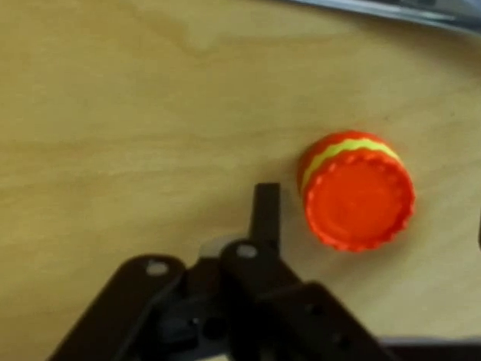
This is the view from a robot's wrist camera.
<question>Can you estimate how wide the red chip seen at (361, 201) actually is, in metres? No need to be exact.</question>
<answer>approx. 0.03 m</answer>
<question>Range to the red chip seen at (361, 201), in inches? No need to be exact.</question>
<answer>approx. 6 in</answer>
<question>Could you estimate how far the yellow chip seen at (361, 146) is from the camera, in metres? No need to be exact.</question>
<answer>approx. 0.16 m</answer>
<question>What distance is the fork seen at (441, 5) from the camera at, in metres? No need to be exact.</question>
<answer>approx. 0.15 m</answer>
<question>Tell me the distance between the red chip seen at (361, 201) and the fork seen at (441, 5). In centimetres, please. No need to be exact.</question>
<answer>approx. 6 cm</answer>
